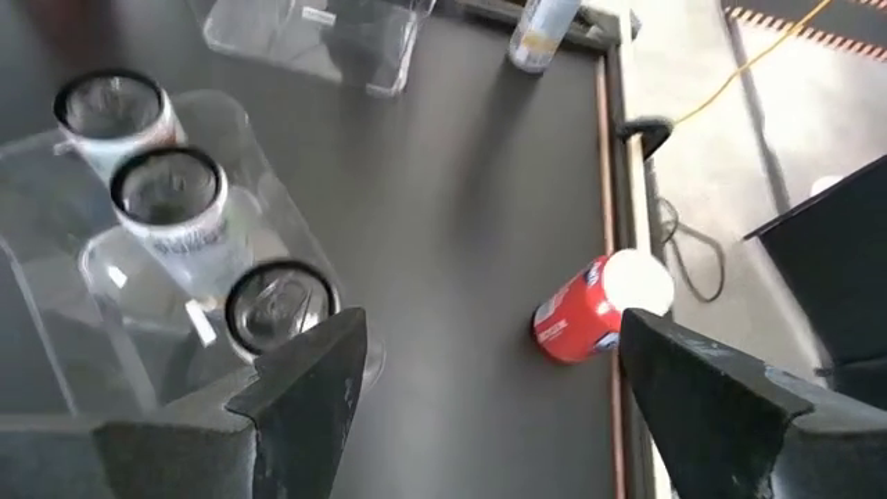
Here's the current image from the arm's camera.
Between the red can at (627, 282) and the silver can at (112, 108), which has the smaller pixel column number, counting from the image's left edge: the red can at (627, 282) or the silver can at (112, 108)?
the silver can
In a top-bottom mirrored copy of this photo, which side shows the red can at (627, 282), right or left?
right
